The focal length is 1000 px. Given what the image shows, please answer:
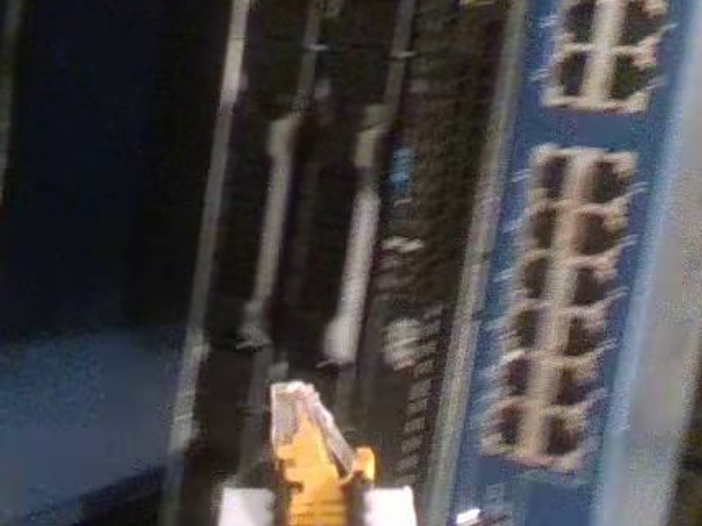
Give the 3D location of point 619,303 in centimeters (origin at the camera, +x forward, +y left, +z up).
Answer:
(27.1, -7.2, -1.1)

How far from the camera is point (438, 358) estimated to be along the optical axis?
0.917ft

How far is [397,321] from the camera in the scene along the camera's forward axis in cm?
28.4

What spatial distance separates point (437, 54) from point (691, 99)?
0.229ft

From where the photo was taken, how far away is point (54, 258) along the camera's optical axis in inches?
16.23

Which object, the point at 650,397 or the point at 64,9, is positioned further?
the point at 64,9

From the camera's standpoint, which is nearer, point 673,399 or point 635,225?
point 635,225

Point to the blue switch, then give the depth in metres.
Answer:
[578, 235], 0.276 metres

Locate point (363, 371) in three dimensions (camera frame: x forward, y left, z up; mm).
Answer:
(288, -4, -31)

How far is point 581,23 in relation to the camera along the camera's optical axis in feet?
0.899

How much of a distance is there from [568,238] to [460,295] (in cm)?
3.3

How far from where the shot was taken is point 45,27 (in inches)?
14.66

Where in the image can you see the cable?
(312, 521)

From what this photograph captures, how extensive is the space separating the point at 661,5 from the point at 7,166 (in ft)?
0.764

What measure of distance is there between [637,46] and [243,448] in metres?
0.160

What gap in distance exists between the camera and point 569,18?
27.5 centimetres

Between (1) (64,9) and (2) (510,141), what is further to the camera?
(1) (64,9)

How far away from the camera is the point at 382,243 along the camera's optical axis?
28.5cm

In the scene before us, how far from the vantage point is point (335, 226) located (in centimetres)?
28.9
